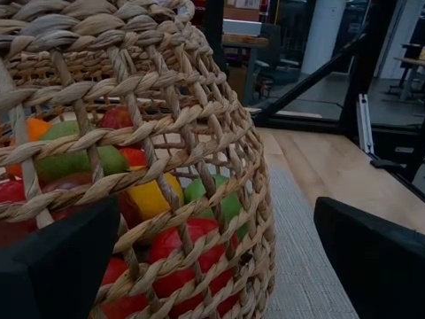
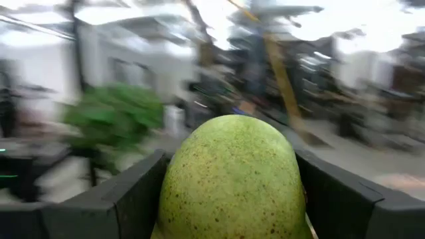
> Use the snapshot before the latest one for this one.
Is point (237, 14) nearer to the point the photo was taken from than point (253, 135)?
No
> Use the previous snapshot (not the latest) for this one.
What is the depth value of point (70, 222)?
It's 7.6 centimetres away.
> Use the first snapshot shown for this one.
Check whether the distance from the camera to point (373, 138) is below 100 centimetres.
Yes
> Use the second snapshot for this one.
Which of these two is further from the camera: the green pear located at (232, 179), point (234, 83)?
It's point (234, 83).
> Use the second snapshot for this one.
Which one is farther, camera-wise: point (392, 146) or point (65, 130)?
Point (392, 146), it's more distant.
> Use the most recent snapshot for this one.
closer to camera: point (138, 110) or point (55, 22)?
Point (138, 110) is nearer.
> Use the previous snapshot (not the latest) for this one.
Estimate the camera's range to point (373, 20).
Its depth is about 65.0 centimetres.
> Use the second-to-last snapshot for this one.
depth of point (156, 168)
I'd estimate 15.1 centimetres.
